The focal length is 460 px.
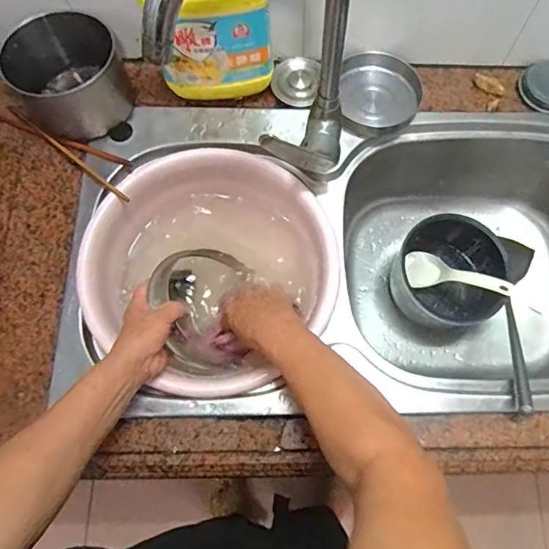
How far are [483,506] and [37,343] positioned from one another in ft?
4.316

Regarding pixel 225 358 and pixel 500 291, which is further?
pixel 500 291

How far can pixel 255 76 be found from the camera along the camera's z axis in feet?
2.078

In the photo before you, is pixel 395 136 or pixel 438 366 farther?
pixel 438 366

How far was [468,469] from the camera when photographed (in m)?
0.504

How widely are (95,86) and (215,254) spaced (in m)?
0.252

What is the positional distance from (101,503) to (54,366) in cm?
84.2

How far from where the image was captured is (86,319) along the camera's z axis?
578 mm

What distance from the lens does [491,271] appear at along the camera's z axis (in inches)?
28.61

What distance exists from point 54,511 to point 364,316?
0.514 meters

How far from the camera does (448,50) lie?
26.35 inches

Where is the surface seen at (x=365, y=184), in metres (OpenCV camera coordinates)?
(0.148, -0.144, 0.731)

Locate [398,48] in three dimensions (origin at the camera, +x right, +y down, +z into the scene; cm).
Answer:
(18.1, -32.7, 66.0)

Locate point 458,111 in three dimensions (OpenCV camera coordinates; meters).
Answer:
(0.272, -0.239, 0.660)

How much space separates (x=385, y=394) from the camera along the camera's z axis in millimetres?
535

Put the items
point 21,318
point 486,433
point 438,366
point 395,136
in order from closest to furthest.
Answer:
point 486,433
point 21,318
point 395,136
point 438,366

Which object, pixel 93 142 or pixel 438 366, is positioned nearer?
pixel 93 142

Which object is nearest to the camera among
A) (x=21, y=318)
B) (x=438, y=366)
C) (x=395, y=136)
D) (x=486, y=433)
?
(x=486, y=433)

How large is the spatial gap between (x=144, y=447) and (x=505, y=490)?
1213 millimetres

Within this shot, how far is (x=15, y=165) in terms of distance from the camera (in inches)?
25.88

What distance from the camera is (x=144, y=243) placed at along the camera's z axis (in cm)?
68.5

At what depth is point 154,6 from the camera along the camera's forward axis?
1.079 ft

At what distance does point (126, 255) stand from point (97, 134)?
0.551 ft
